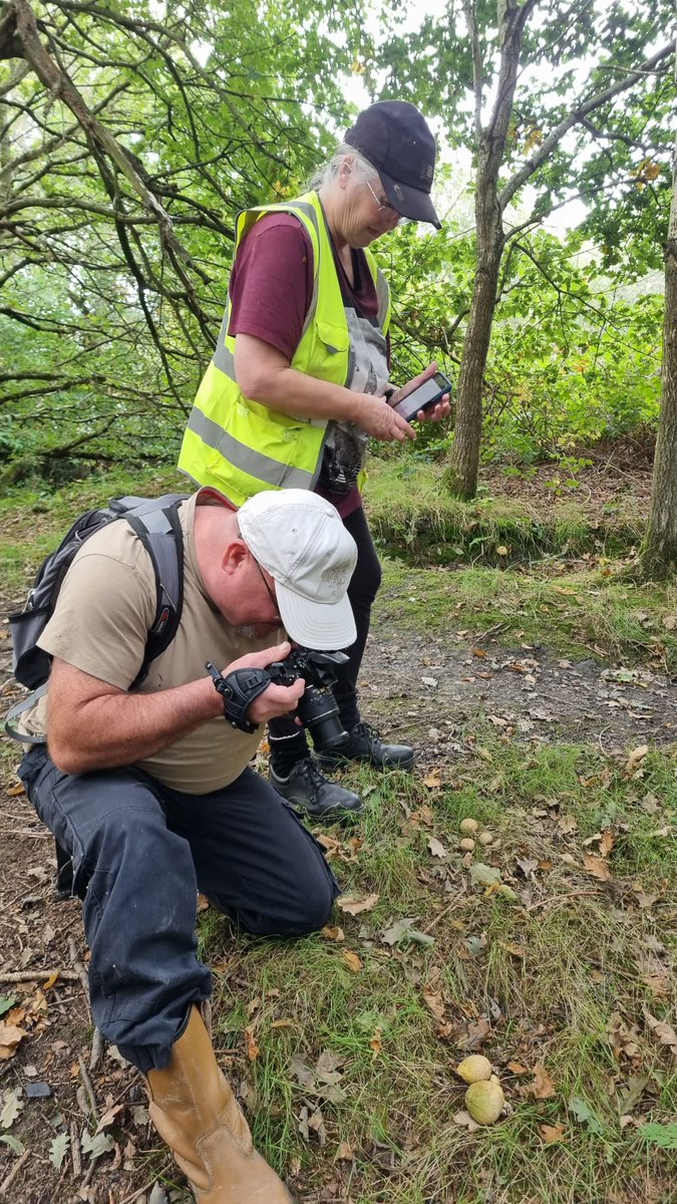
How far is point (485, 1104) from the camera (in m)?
1.767
